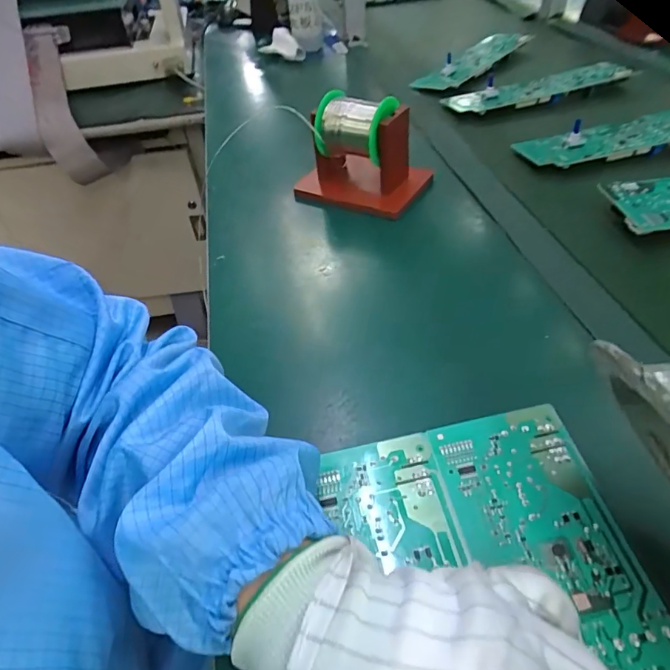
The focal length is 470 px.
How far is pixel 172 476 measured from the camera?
0.668 ft

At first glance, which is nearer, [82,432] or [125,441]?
[125,441]

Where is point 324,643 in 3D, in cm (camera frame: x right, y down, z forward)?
(-0.4, 10.5, 16.1)

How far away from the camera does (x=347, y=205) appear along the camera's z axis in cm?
53.2

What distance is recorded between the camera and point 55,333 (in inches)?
9.66

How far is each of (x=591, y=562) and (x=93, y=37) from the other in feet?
4.396

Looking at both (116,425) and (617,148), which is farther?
(617,148)

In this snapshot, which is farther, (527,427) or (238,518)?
(527,427)

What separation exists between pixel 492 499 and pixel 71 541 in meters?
0.206

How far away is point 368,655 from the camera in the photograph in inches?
6.14

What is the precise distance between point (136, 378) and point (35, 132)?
1010mm

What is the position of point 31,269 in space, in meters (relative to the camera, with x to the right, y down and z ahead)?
(-0.183, -0.039, 0.285)

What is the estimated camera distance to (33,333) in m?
0.235

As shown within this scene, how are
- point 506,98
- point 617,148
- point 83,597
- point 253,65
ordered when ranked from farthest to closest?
point 253,65 → point 506,98 → point 617,148 → point 83,597

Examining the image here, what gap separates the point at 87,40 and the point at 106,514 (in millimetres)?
1231

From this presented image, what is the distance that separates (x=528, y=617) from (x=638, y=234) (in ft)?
1.306

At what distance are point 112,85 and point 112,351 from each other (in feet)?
3.541

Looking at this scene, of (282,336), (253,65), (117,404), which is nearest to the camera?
(117,404)

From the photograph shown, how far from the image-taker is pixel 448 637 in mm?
157

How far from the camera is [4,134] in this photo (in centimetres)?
99.6

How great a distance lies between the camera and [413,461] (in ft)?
0.916

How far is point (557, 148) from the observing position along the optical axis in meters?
0.578

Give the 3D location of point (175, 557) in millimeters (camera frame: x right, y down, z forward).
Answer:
(-61, 86, 181)
